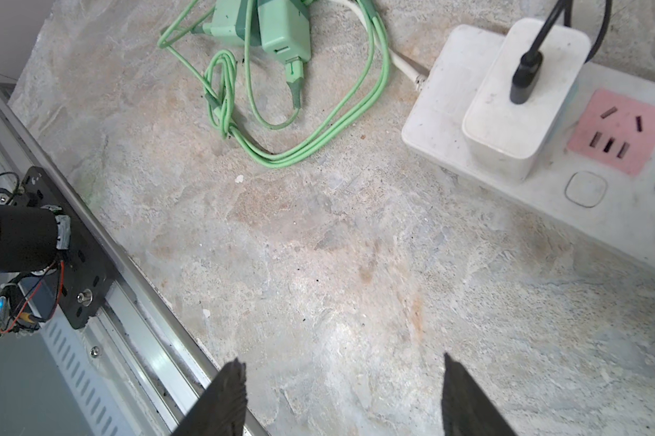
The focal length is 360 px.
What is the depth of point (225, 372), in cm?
8.8
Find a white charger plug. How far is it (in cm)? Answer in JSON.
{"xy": [505, 130], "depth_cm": 14.7}
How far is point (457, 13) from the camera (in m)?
0.25
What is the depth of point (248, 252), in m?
0.30
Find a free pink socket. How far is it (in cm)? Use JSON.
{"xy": [621, 125], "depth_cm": 18.0}
